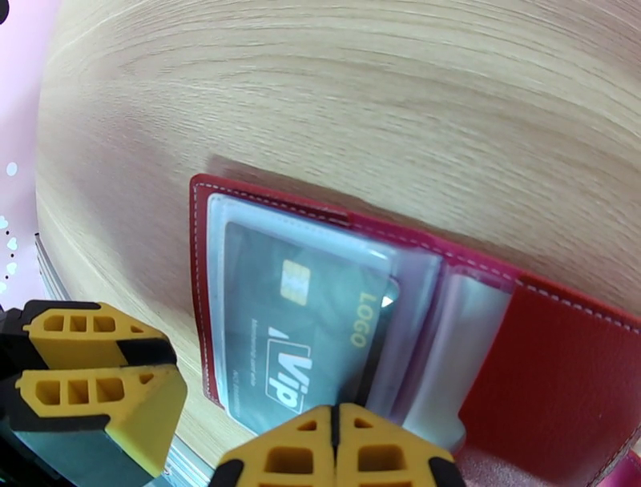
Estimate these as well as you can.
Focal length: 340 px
In the wrist camera view, aligning the jaws with the sleeves at (417, 321) takes a move of 0.018 m right and 0.033 m up.
Compared with the fingertips, the card at (296, 336) sits off to the side by 0.013 m left.
The gripper's vertical error to the card at (296, 336), expressed in its own frame, is 0.019 m up.
